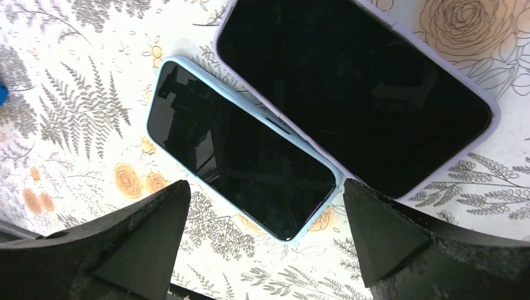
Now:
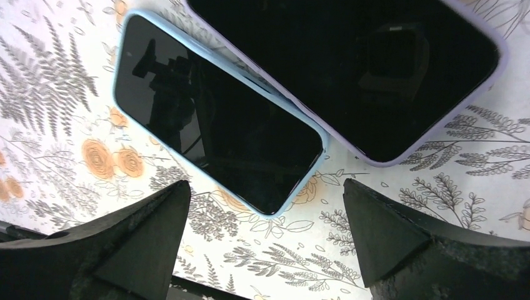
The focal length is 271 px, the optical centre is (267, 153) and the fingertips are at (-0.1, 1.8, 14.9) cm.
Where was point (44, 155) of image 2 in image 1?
[77, 174]
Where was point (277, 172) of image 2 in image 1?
[294, 203]
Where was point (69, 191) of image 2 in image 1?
[98, 208]
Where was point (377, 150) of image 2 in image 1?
[386, 189]
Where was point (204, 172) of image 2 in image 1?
[225, 197]
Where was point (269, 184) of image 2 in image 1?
[287, 213]
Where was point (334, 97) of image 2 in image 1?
[347, 141]
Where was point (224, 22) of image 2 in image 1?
[249, 71]
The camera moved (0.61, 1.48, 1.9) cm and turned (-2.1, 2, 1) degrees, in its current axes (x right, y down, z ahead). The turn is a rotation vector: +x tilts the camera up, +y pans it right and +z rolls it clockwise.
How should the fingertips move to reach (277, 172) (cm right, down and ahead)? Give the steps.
Match in image 1: (294, 203)
Lens distortion: small
With the camera's turn undone = (294, 203) rotated by (2.1, -2, -1) degrees = (285, 192)
Parallax in y = 192 − 172 = 20 px
Pixels from centre = 192 − 153 = 39 px
Depth = (focal length × move down − pixels from centre × move ahead) ÷ parallax = (271 × 1.48 − 39 × 1.9) ÷ 20 = (401.08 − 74.1) ÷ 20 = 326.98 ÷ 20 = 16.3 cm
Right of the camera = (x − centre x) × depth ÷ focal length = (277 − 267) × 16.3 ÷ 271 = 0.6 cm
Down from the camera = (y − centre y) × depth ÷ focal length = (172 − 153) × 16.3 ÷ 271 = 1.1 cm
Offset = (right, down, depth) − fingertips = (0.6, 1.1, 16.3) − (-0.1, 1.8, 14.9) = (0.7, -0.7, 1.4) cm
Between the fingers? maybe
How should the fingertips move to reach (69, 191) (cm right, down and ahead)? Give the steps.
Match in image 1: (98, 208)
Lens distortion: small
With the camera's turn undone = (98, 208) rotated by (2.1, -2, -1) degrees = (87, 202)
Parallax in x = 87 − 69 = 18 px
Pixels from centre = 87 − 267 = -180 px
Depth = (focal length × move right − pixels from centre × move ahead) ÷ parallax = (271 × 0.61 − (-180) × 1.9) ÷ 18 = (165.31 − (-342)) ÷ 18 = 507.31 ÷ 18 = 28.2 cm
Right of the camera ≈ -20.9 cm
Down from the camera ≈ 4.1 cm
Offset = (right, down, depth) − fingertips = (-20.9, 4.1, 28.2) − (-0.1, 1.8, 14.9) = (-20.8, 2.3, 13.3) cm
Between the fingers? no
